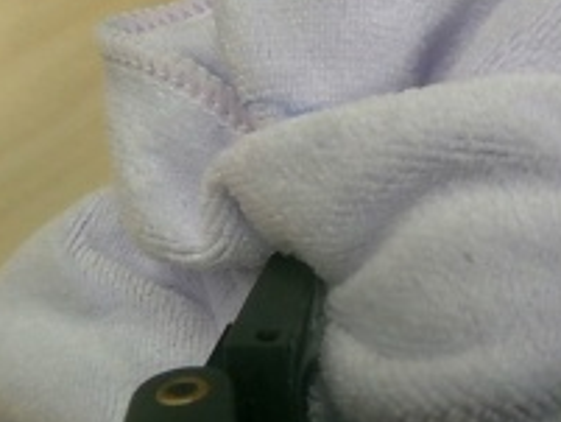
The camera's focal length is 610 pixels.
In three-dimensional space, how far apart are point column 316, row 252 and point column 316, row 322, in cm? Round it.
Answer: About 1 cm apart.
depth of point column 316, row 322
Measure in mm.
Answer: Somewhere near 84 mm.
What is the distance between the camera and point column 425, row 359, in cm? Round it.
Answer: It's 7 cm away.
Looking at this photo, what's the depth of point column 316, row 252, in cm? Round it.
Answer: Roughly 9 cm from the viewpoint.
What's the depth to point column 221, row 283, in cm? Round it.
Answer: Roughly 11 cm from the viewpoint.
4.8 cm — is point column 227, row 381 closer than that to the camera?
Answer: nope
